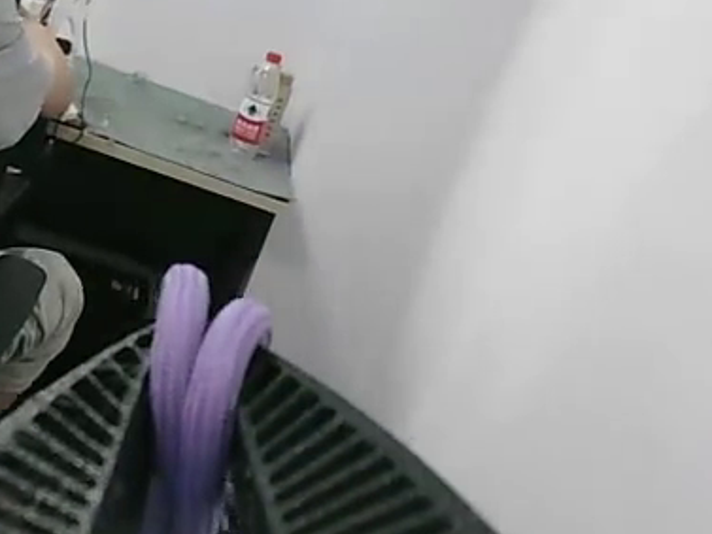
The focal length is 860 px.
How far is point (357, 14) from where the picture was taken? In centimeters, please. Reply in plain English. The range from the camera to point (357, 14) is 178.2 cm.
Would point (576, 444) be farther from the viewpoint than point (410, 29)? Yes or no? No.
Which of the two, point (337, 431) or point (650, 267), is further from the camera? Reply in plain English. Checking point (337, 431) against point (650, 267), the farther from the camera turns out to be point (650, 267).
depth of point (486, 293)
In centimeters, please. Reply in plain English. Point (486, 293) is at a depth of 119.9 cm.
Give me the range from the camera to point (476, 308). In centimeters, please. Reply in plain English. From the lens, point (476, 308) is about 120.9 cm away.
